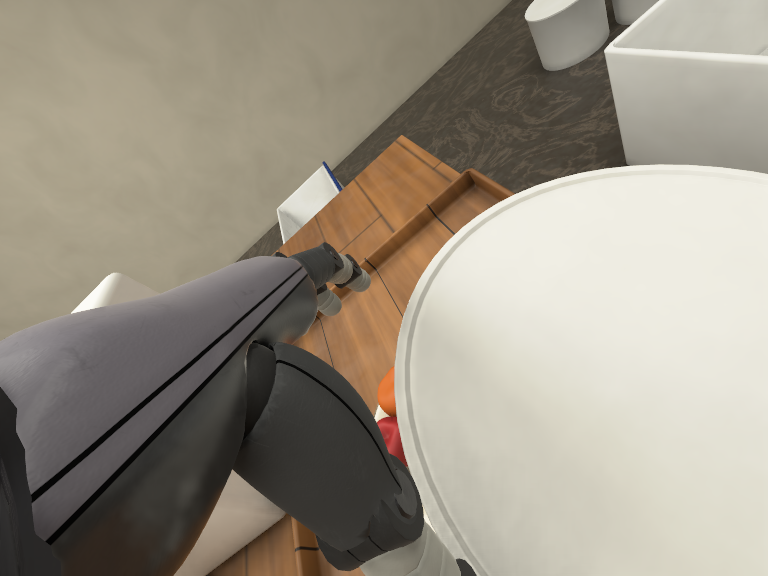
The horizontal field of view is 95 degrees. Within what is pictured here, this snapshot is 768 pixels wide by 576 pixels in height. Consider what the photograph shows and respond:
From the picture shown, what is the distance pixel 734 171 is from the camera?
0.172 metres

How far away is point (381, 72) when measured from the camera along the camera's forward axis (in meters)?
2.890

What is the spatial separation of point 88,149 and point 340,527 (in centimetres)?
346.3

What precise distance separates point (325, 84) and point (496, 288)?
314.6cm

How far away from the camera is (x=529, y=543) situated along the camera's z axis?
4.46 inches

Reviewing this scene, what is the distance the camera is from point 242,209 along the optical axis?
3166mm

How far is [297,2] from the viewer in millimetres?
2475

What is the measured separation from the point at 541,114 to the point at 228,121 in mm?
2259

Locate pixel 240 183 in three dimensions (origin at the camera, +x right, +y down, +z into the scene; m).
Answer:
(-1.235, -0.899, 3.036)

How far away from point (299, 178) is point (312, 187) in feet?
1.879

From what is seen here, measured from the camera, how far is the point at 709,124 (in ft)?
3.198

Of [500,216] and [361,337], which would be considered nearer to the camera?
[500,216]

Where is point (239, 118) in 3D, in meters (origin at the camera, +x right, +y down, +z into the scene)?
(-1.131, -1.327, 2.762)

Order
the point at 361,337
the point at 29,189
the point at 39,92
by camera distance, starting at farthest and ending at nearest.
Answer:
1. the point at 29,189
2. the point at 39,92
3. the point at 361,337

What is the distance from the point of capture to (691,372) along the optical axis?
0.425ft

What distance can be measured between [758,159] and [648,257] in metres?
1.202

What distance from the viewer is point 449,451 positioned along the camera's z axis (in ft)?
0.441

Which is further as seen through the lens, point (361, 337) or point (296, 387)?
point (361, 337)

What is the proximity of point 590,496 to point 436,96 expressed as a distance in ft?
10.153

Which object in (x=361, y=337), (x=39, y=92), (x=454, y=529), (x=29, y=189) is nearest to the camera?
(x=454, y=529)

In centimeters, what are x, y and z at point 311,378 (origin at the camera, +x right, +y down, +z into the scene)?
(-1.6, 2.0, 7.6)

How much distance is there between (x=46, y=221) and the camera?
2749 millimetres
